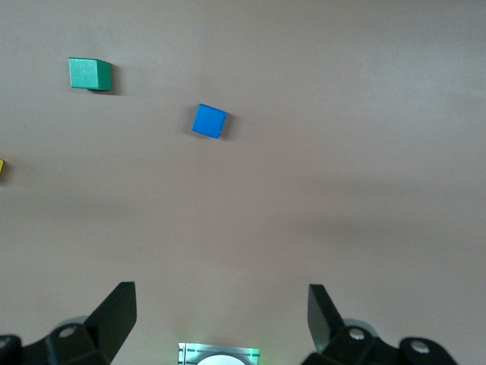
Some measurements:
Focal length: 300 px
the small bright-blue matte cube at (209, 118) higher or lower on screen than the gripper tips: Higher.
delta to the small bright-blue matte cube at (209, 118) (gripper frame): Left 5 cm, up 13 cm and forward 37 cm.
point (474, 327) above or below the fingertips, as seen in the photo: Below.
